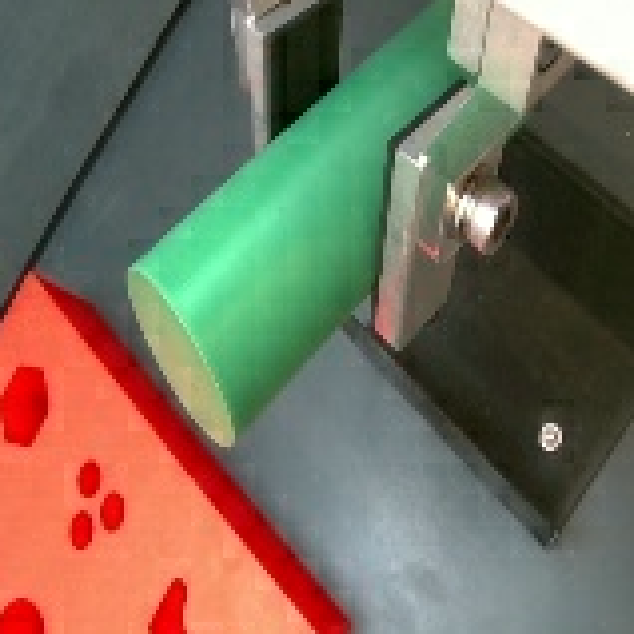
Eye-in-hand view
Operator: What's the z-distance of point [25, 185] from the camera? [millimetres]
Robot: Its depth is about 406 mm.
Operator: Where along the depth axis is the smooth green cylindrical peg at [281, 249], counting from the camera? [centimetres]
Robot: Approximately 12.5 cm.
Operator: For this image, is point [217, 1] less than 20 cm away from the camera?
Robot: no
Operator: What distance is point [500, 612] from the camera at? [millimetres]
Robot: Somewhere near 285 mm.
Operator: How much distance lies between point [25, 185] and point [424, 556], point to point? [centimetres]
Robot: Straight line: 30.4 cm.
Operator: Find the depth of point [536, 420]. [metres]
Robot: Depth: 0.290 m.
